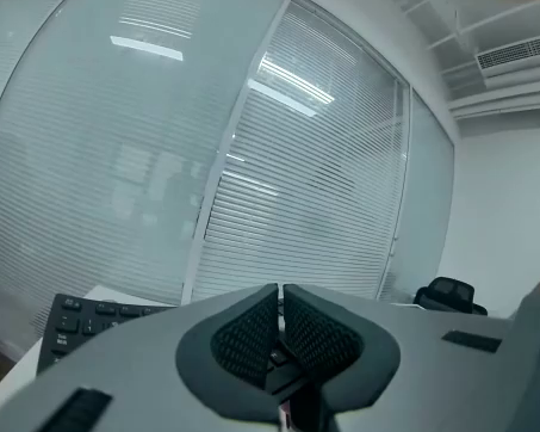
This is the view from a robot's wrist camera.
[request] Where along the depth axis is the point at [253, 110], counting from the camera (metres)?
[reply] The camera is 0.592 metres from the point at [253, 110].
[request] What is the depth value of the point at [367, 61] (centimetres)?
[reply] I'd estimate 77.2 centimetres.
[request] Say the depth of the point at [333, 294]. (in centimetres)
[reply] It's 9.2 centimetres away.
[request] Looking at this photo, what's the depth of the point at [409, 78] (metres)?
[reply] The point at [409, 78] sits about 0.920 metres away.
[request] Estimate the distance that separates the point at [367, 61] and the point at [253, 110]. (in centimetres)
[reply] Approximately 86.8 centimetres.
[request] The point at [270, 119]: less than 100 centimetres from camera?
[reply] yep
